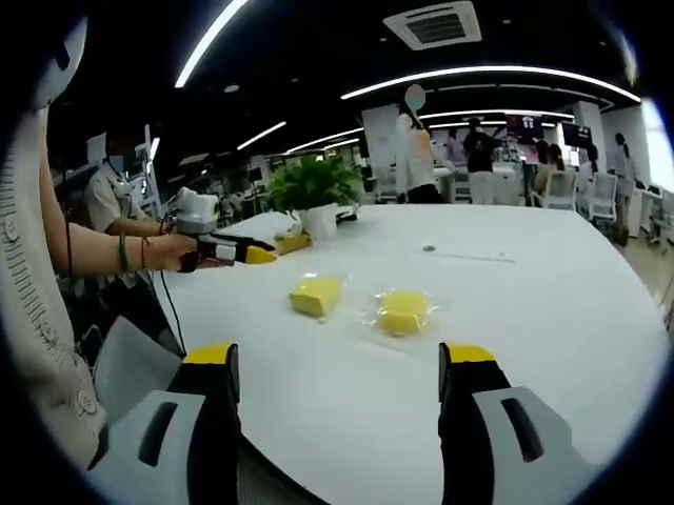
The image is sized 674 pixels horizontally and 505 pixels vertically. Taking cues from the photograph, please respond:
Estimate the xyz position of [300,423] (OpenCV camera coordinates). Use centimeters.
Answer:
(-4.6, 21.4, 20.8)

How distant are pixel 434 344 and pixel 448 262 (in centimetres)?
27.6

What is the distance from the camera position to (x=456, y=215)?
853 mm

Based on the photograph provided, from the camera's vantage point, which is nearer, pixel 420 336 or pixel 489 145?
pixel 420 336

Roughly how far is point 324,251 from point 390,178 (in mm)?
2979

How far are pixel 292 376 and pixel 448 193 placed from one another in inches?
129.76

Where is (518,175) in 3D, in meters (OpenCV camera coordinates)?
(2.518, -1.033, 2.223)

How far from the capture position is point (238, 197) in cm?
542.6

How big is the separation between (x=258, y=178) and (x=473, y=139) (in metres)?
5.052

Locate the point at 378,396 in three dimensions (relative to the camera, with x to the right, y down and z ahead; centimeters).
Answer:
(5.0, 18.4, 23.1)

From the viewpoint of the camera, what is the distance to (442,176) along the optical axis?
2.884 m

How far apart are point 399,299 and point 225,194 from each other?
6.056 meters

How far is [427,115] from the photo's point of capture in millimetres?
4891

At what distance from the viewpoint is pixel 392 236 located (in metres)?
0.756

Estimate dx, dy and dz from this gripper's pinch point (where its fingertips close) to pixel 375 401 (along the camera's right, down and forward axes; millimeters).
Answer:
(34, 133, 97)

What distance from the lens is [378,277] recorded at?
51.6 cm

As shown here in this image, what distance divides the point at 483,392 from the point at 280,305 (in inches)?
18.37

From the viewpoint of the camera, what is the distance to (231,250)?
0.330 metres

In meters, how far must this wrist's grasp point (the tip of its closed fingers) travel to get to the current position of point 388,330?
0.239

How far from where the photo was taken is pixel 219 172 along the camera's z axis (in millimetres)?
5120

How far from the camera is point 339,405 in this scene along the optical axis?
0.749ft

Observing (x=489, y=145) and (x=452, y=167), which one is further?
(x=452, y=167)

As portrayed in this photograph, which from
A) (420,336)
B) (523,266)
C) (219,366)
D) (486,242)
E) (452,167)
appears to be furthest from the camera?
(452,167)

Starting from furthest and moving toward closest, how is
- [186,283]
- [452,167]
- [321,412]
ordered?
[452,167]
[186,283]
[321,412]

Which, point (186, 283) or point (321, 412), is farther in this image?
point (186, 283)

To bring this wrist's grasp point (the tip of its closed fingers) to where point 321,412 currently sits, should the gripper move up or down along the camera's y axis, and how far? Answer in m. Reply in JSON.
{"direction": "down", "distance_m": 0.148}

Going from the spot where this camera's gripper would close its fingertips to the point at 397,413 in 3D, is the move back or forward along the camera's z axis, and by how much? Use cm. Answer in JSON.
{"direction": "forward", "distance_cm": 7.3}
